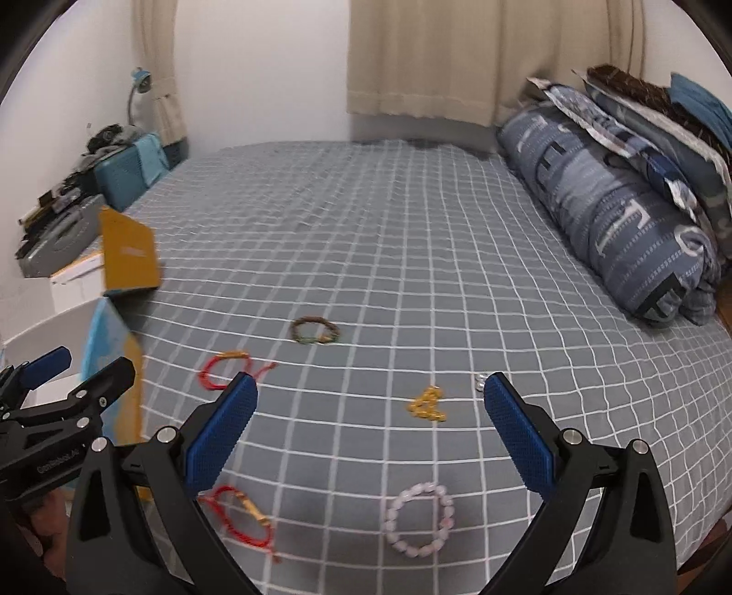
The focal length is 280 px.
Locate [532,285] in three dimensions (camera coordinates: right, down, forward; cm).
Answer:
(28.8, -2.2, 45.6)

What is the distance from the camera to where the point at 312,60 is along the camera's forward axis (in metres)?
0.78

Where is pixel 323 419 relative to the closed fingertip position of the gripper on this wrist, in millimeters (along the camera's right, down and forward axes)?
(-54, 92, 144)

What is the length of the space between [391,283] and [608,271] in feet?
1.47

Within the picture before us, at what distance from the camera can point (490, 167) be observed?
863 mm

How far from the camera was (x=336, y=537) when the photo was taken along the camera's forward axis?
183 mm

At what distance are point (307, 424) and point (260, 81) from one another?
1232mm

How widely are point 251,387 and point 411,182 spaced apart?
80.1 centimetres

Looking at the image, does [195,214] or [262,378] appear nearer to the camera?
[262,378]

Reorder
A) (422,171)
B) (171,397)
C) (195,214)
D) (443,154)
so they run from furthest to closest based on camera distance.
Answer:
(443,154) → (422,171) → (195,214) → (171,397)

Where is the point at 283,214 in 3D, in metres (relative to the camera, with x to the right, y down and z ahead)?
(-0.222, -0.204, 0.647)

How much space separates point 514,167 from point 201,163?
4.148 feet

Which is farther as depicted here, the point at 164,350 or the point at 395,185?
the point at 395,185

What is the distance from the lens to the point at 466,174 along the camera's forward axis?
0.82 metres

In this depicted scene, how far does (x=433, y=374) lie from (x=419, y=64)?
36.45 inches

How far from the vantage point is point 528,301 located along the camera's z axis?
1.379 feet

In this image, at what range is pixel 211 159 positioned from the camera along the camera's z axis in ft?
3.15

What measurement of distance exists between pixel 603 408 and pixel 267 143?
1337mm

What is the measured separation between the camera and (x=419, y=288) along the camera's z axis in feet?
1.47

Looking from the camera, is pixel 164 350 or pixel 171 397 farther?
pixel 164 350

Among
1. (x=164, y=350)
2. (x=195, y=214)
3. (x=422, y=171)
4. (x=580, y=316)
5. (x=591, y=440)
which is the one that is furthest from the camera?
(x=422, y=171)

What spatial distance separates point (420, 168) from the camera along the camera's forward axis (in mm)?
840

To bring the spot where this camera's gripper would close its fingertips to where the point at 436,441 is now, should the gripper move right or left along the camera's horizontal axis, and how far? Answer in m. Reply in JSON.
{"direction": "right", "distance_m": 0.063}

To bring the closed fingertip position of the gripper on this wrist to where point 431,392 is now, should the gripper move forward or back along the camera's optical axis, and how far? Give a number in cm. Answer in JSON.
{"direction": "forward", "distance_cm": 17.0}

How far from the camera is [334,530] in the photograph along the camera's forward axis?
0.19m

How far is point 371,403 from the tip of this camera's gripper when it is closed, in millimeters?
180

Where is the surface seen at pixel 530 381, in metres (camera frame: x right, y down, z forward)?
(0.196, 0.104, 0.302)
